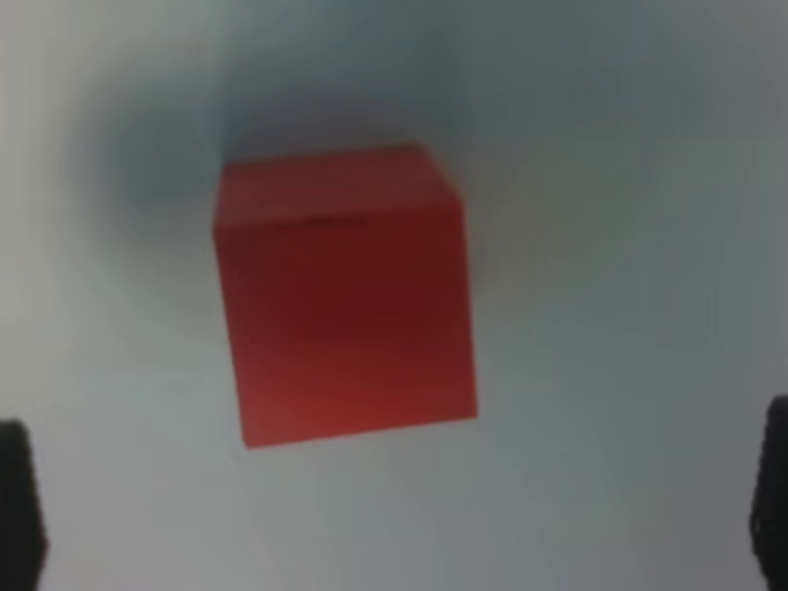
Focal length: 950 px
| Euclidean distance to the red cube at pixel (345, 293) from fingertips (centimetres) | 3.8 |
